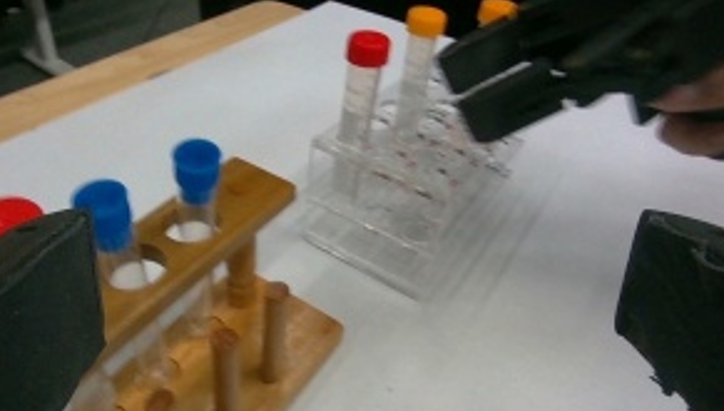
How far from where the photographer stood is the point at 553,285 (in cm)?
32.8

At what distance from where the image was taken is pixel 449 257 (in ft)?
1.098

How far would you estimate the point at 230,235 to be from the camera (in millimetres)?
202

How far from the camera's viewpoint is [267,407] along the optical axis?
22.5cm

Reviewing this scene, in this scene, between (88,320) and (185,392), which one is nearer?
(88,320)

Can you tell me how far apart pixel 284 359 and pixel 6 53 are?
6.638 ft

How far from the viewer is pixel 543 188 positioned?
15.95 inches

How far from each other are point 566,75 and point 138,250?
173 millimetres

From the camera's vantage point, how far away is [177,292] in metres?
0.183

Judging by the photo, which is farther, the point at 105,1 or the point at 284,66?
the point at 105,1

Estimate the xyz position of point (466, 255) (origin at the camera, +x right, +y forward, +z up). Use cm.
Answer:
(6.3, 33.9, -3.1)

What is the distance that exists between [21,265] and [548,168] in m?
0.410

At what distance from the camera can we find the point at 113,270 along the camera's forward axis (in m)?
0.171

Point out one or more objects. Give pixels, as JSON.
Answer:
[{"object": "wooden rack", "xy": [205, 372]}]

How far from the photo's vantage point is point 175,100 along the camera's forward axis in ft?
1.436

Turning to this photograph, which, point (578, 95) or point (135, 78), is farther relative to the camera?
point (135, 78)

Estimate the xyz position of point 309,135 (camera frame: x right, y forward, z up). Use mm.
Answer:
(-42, 423, 55)
